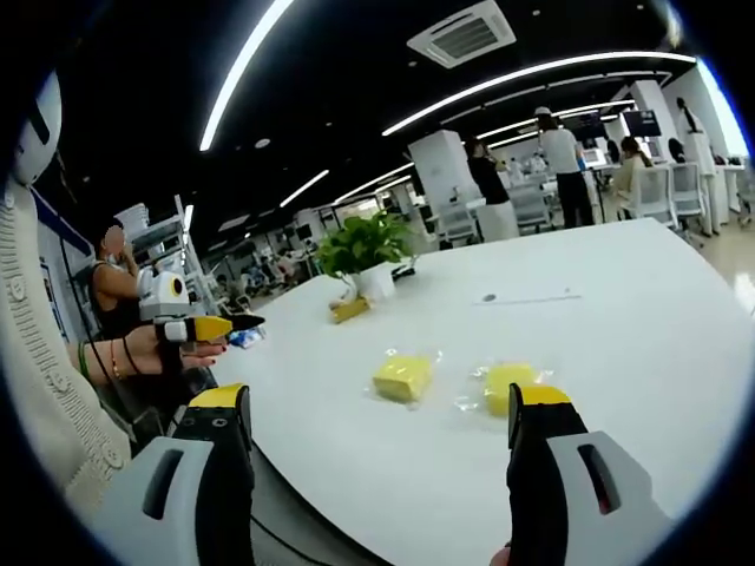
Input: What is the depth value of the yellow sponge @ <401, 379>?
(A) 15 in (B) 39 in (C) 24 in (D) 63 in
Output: A
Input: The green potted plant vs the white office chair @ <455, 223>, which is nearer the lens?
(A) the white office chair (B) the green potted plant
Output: B
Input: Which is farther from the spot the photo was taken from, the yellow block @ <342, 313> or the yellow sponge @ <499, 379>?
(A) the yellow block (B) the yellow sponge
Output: A
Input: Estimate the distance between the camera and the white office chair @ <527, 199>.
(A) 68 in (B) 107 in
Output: B
